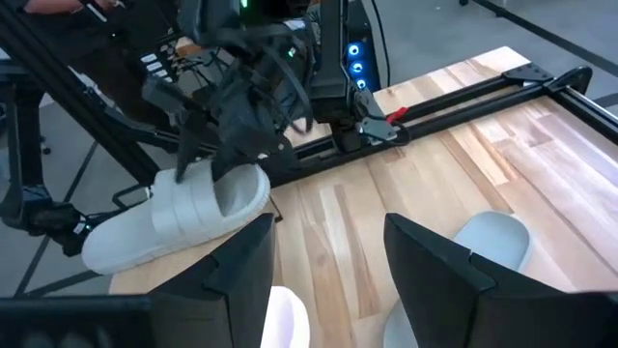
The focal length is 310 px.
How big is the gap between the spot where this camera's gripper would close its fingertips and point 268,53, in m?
0.247

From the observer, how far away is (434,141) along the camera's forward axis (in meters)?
0.577

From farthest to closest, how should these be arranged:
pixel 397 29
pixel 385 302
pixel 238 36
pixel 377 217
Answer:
pixel 397 29
pixel 377 217
pixel 385 302
pixel 238 36

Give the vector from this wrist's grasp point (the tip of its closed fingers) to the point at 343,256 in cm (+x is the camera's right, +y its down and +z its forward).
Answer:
(4.5, 11.1, 37.1)

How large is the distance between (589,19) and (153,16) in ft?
8.456

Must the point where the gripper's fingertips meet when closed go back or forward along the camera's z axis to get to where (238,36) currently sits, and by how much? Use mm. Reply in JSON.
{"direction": "forward", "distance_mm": 170}

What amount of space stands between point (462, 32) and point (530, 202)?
90.45 inches

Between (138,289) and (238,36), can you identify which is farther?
(138,289)

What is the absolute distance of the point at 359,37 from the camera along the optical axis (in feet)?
5.834

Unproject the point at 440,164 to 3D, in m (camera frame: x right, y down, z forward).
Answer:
(0.230, -0.012, 0.538)

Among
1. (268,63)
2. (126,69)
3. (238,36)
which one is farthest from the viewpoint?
(126,69)

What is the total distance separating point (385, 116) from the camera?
24.34 inches

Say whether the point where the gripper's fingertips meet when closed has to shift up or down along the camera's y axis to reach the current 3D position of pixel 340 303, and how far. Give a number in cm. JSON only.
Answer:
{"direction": "down", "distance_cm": 16.4}

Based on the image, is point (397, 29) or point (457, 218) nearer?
point (457, 218)

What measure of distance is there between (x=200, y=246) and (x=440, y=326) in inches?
13.96

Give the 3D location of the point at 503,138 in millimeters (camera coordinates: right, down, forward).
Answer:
(337, -57, 533)

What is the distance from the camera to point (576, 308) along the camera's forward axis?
1.52 inches

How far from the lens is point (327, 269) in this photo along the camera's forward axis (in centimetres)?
47.4

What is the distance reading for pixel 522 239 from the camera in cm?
38.8

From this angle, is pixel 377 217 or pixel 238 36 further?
pixel 377 217

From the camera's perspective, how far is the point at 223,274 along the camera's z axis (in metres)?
0.066

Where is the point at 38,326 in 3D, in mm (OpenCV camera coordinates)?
(-30, 17, 34)

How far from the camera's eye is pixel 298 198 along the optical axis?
23.10 inches

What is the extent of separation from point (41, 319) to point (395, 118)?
24.22 inches

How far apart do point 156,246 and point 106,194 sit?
232.8 centimetres

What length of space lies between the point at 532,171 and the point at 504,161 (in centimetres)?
4.1

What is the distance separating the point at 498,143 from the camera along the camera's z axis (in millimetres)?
530
